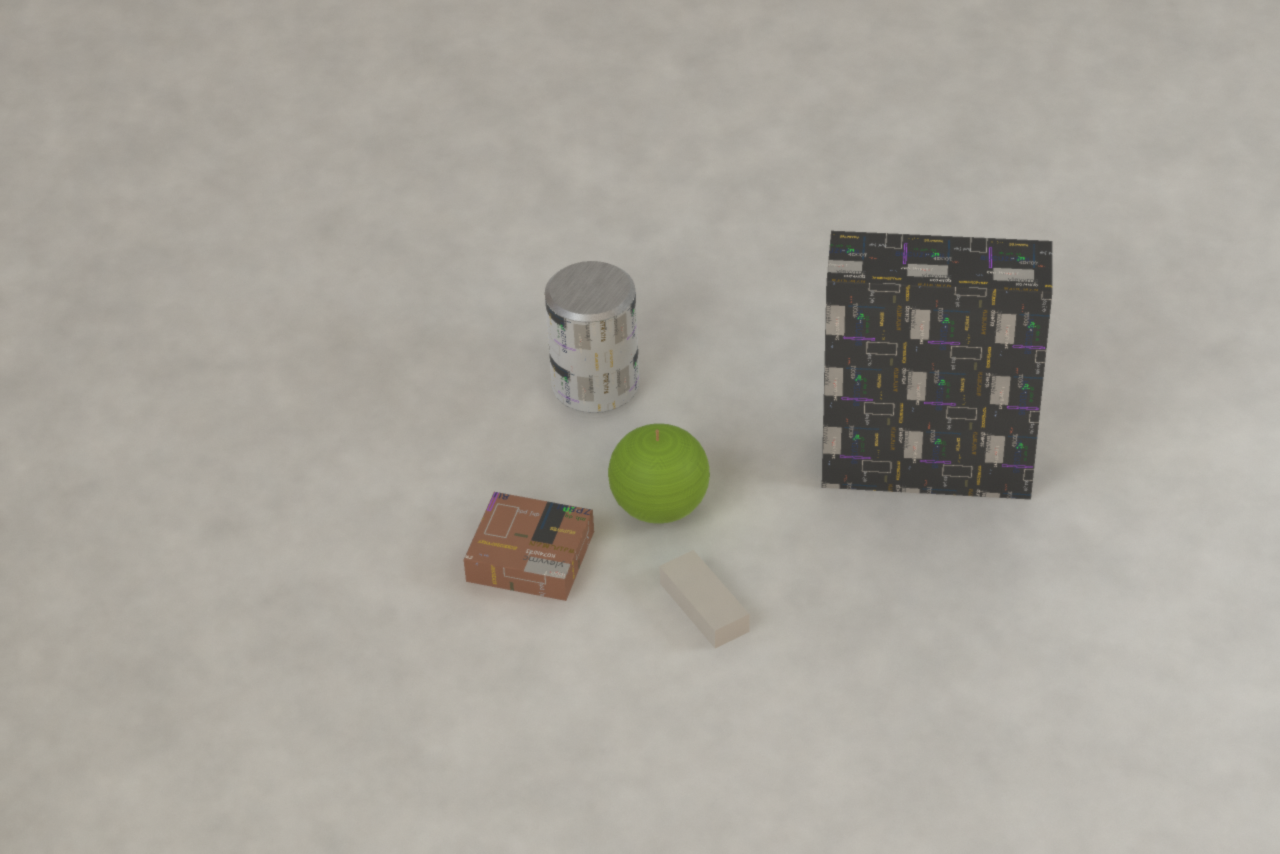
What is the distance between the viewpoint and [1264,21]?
254.1 centimetres

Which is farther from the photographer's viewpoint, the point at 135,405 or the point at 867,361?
the point at 135,405

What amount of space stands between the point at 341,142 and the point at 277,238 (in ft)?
0.475

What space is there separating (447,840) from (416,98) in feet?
2.877

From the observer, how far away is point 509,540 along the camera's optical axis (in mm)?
2041

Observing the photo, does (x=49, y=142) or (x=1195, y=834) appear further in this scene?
(x=49, y=142)

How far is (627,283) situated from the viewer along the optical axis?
212.8 cm

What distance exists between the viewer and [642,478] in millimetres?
2037

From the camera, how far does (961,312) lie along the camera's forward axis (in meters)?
1.960

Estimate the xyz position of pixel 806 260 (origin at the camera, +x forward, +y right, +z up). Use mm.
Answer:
(2309, 147, 147)

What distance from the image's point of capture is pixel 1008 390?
6.596 feet

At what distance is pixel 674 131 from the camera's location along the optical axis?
8.028ft

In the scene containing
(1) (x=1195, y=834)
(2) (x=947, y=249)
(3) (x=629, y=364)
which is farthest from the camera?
(3) (x=629, y=364)

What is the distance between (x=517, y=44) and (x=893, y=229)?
0.454 metres

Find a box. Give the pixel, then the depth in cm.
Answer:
(934, 363), 199.9 cm

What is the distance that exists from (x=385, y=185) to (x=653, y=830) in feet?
2.550

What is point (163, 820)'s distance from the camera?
1891 mm

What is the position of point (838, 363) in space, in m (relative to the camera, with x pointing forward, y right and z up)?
(2.010, 0.153, 0.049)
